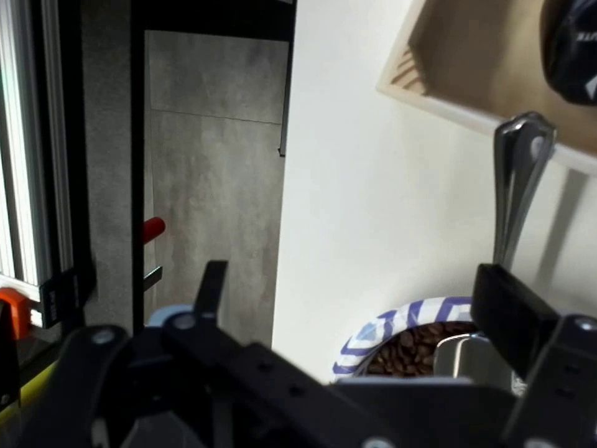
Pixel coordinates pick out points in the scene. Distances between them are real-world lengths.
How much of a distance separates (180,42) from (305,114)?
1089 mm

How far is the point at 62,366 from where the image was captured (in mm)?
94

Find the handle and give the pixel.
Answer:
(518, 186)

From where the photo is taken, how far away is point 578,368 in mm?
96

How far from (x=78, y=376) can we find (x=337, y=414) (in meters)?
0.054

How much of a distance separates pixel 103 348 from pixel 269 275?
1.303 m

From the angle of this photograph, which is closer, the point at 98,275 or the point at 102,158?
the point at 102,158

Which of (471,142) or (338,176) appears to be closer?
(471,142)

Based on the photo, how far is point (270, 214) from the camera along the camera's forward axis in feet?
4.349

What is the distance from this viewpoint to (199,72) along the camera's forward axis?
1224 millimetres

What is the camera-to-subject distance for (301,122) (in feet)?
0.853

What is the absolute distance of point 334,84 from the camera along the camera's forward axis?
0.249 metres

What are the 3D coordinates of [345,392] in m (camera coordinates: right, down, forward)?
(0.009, 0.033, 0.091)

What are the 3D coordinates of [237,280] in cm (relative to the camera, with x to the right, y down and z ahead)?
(-19.4, 17.9, 143.5)

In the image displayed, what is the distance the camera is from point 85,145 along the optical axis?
1.051 ft

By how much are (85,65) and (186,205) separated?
43.25 inches

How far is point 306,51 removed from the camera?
247mm

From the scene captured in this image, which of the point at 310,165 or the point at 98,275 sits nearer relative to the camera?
the point at 310,165
